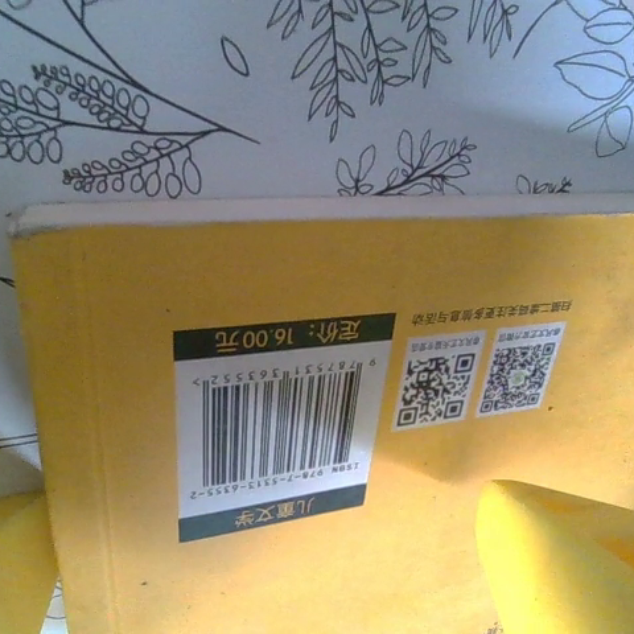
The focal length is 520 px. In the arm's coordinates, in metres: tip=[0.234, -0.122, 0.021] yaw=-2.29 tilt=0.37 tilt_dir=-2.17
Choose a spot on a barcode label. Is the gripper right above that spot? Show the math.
Barcode label: pixel (276, 425)
Spot straight below the gripper: (269, 506)
Offset right in the image ≈ 0.000 m
Offset up in the image ≈ 0.021 m
Image right, in the arm's axes = (cos(yaw), sin(yaw)) = (cos(-2.29), sin(-2.29)) = (-0.659, -0.752)
Image up, in the arm's axes = (-sin(yaw), cos(yaw)) = (0.752, -0.659)
Move = offset right × image right + offset up × image up = 0.000 × (-0.659, -0.752) + 0.021 × (0.752, -0.659) = (0.016, -0.014) m
New position = tip + move = (0.234, -0.122) + (0.016, -0.014) = (0.250, -0.136) m
Length of the move = √(0.016² + (-0.014)²) = 0.021 m
Lined up (within 0.02 m)? 0.021 ≥ 0.02, so no
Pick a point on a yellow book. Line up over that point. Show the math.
Yellow book: pixel (285, 388)
Spot straight below the gripper: (269, 506)
Offset right in the image ≈ 0.001 m
Offset up in the image ≈ 0.028 m
Image right, in the arm's axes = (cos(yaw), sin(yaw)) = (cos(-2.29), sin(-2.29)) = (-0.659, -0.752)
Image up, in the arm's axes = (-sin(yaw), cos(yaw)) = (0.752, -0.659)
Move = offset right × image right + offset up × image up = 0.001 × (-0.659, -0.752) + 0.028 × (0.752, -0.659) = (0.020, -0.019) m
New position = tip + move = (0.234, -0.122) + (0.020, -0.019) = (0.254, -0.141) m
Length of the move = √(0.020² + (-0.019)²) = 0.028 m
Lined up before moving (within 0.02 m)? 0.028 ≥ 0.02, so no
